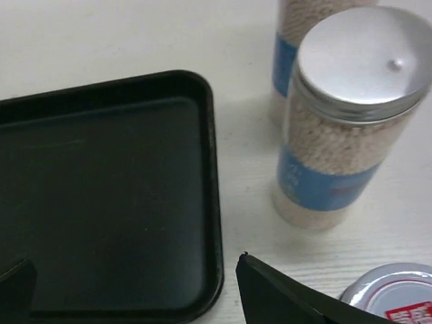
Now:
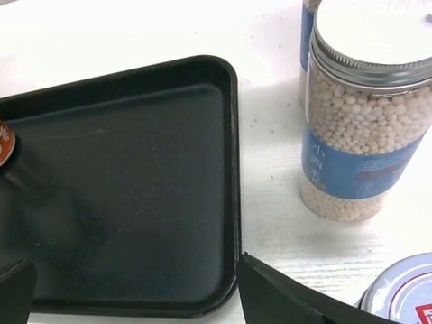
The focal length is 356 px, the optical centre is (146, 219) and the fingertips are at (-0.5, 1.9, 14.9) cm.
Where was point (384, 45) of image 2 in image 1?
[358, 86]
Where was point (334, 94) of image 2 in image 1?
[312, 123]
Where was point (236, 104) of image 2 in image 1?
[213, 118]
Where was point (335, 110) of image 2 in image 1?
[314, 137]
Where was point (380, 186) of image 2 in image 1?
[347, 200]
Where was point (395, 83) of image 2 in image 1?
[366, 119]
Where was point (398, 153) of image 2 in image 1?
[364, 174]
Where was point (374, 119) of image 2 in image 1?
[347, 146]
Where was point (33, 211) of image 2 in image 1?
[11, 223]
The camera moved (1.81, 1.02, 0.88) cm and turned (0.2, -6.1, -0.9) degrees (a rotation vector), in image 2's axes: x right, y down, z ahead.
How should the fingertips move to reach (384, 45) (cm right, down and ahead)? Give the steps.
Match in image 1: (358, 86)
Lens distortion: small
With the camera's turn undone = (358, 86) rotated by (-0.2, 6.1, 0.9) degrees = (415, 81)
Shift in y = 81 - 45 = 36 px
Pixels from centre = 81 - 219 = -138 px
Depth = (focal length × move down - pixels from centre × move ahead) / shift = (356 × 1.02 - (-138) × 0.88) / 36 = (363.12 - (-121.44)) / 36 = 484.56 / 36 = 13.5 cm
Right of the camera ≈ 9.2 cm
Down from the camera ≈ -6.8 cm
Offset = (right, down, depth) - fingertips = (9.2, -6.8, 13.5) - (-0.5, 1.9, 14.9) = (9.7, -8.7, -1.4) cm
Between the fingers? no
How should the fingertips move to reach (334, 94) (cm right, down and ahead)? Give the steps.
Match in image 1: (312, 123)
Lens distortion: small
With the camera's turn undone = (312, 123) rotated by (-0.2, 6.1, 0.9) degrees = (362, 122)
Shift in x = 362 - 334 = 28 px
Pixels from centre = 362 - 146 = 216 px
Depth = (focal length × move right - pixels from centre × move ahead) / shift = (356 × 1.81 - 216 × 0.88) / 28 = (644.36 - 190.08) / 28 = 454.28 / 28 = 16.2 cm
Right of the camera = (x - centre x) × depth / focal length = (334 - 146) × 16.2 / 356 = 8.6 cm
Down from the camera = (y - centre y) × depth / focal length = (94 - 219) × 16.2 / 356 = -5.7 cm
Offset = (right, down, depth) - fingertips = (8.6, -5.7, 16.2) - (-0.5, 1.9, 14.9) = (9.1, -7.6, 1.3) cm
Between the fingers? no
